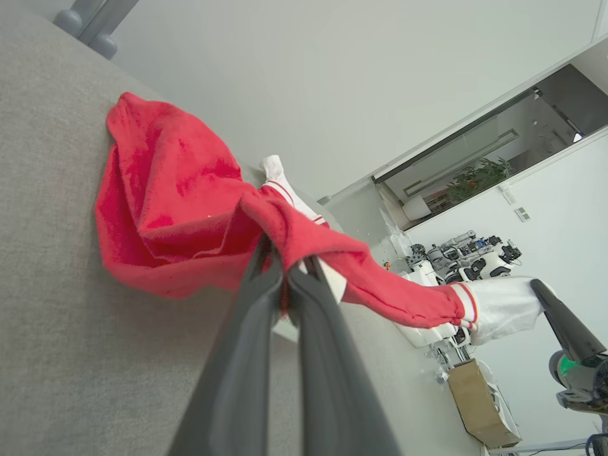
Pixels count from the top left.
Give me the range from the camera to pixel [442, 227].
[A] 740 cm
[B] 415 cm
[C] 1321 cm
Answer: B
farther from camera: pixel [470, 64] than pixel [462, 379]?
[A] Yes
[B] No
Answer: B
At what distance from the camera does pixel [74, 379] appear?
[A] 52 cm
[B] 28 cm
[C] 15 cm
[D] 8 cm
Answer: C
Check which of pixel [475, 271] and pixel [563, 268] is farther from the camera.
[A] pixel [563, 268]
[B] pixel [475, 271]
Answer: A
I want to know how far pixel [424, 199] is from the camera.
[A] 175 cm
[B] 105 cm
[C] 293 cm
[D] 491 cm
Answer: D
